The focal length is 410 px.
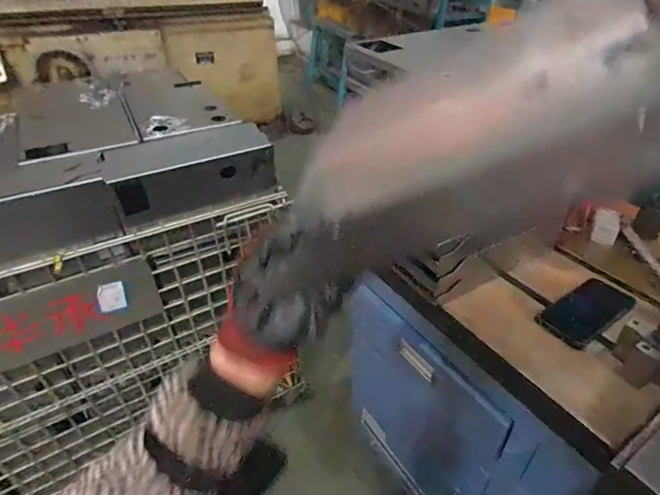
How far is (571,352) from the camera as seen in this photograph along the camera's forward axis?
596 mm

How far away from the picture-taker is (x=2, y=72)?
2170 mm

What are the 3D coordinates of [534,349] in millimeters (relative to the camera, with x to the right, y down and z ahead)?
(306, 153, 605)

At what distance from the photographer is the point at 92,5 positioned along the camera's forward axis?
6.955 feet

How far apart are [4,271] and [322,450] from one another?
0.91 metres

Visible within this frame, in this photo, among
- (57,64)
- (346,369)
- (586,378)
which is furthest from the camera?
(57,64)

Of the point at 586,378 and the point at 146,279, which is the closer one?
the point at 586,378

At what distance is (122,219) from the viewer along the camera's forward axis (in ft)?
2.49

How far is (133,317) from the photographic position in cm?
87.2

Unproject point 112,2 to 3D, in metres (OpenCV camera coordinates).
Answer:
(-1.104, -1.247, 2.157)

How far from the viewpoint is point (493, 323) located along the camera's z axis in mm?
634

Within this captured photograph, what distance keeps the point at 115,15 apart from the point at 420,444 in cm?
253.5

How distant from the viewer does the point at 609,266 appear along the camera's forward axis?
31.15 inches

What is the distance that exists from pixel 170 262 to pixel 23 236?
249 millimetres

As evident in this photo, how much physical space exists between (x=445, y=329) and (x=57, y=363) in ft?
2.44

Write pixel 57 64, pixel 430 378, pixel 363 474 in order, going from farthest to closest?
pixel 57 64
pixel 363 474
pixel 430 378

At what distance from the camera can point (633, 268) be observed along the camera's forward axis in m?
0.77

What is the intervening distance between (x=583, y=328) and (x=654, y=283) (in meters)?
0.21

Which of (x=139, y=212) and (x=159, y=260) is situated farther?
(x=159, y=260)

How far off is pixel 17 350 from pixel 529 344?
0.89 metres

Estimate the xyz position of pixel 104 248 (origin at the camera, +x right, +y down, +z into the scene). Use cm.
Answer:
(-40.8, 0.2, 77.1)

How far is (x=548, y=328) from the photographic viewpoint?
0.63 m

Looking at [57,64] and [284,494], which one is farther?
[57,64]
